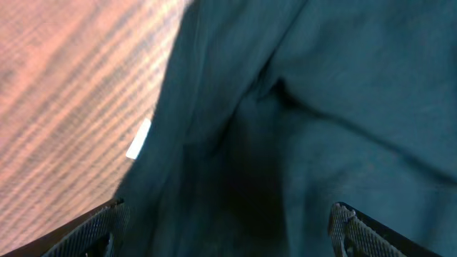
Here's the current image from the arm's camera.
Which way must you shift to be aligned with the black fabric seen at 305,118: left or right?
right

Estimate depth: the black fabric seen at 305,118. Give it in cm.
14.6

Which direction along the image's vertical axis must the gripper shift to point at the black fabric seen at 305,118?
up

